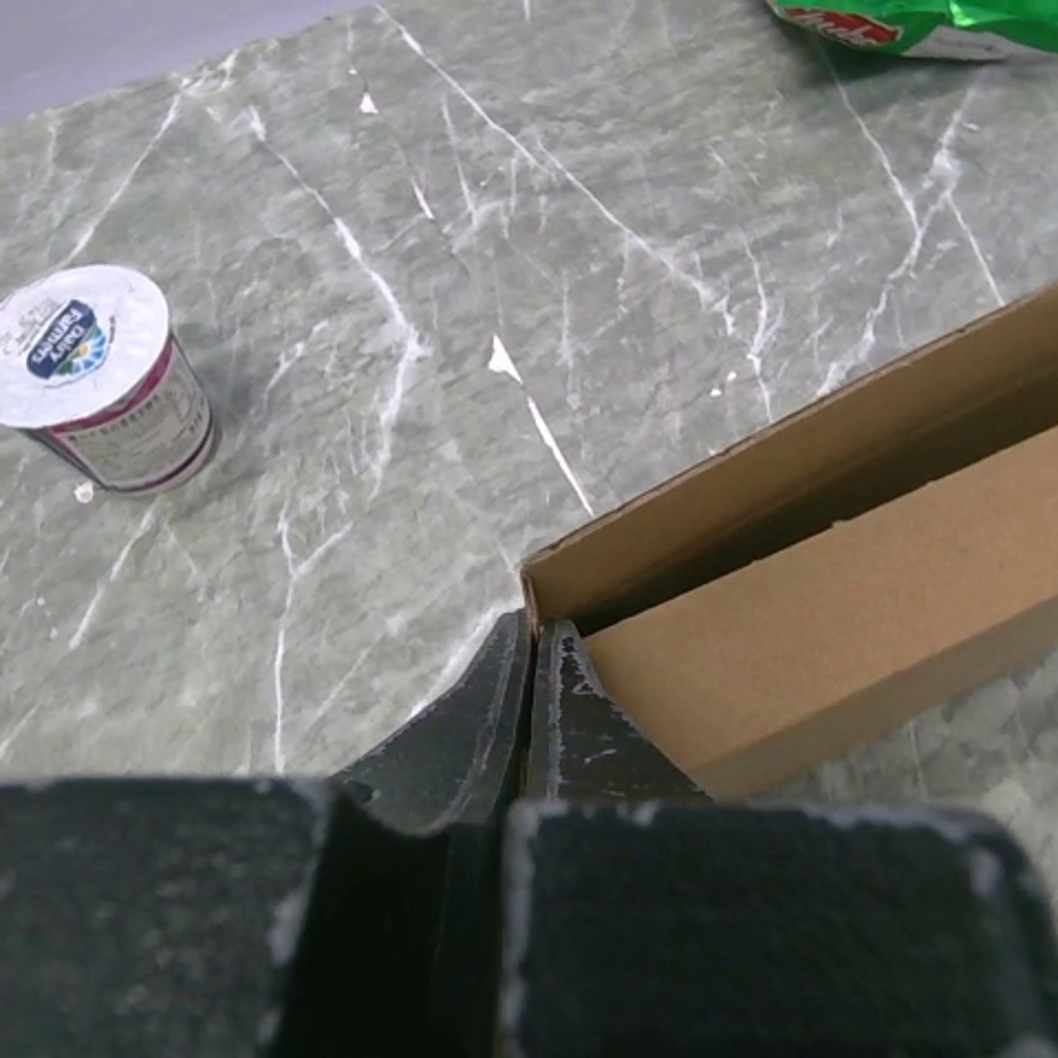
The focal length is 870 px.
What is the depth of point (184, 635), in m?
0.313
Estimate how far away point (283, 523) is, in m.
0.333
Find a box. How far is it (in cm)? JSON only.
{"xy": [986, 497], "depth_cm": 16.7}
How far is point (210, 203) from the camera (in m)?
0.426
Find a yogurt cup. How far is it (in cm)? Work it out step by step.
Position in the image: (76, 364)
Endpoints: (38, 282), (124, 492)
Size in the image = sqrt((124 - 38)**2 + (492 - 282)**2) = 227 px
Actual size ~ 8.1 cm
Depth = focal length * actual size / size in the image = 870 * 8.1 / 227 = 31.0 cm
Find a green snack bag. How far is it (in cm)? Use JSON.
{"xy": [981, 31], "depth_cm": 40.9}
